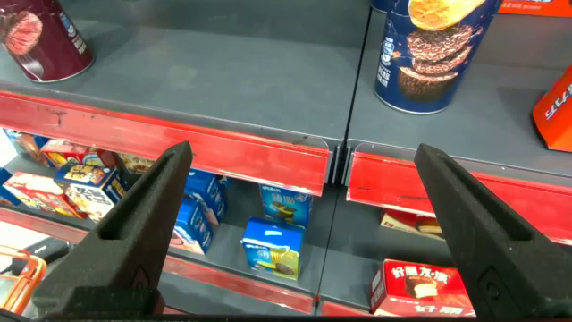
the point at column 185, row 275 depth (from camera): 0.552 m.
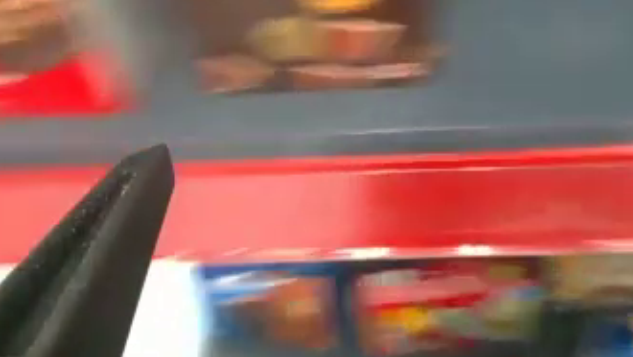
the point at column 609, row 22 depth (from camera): 0.247 m.
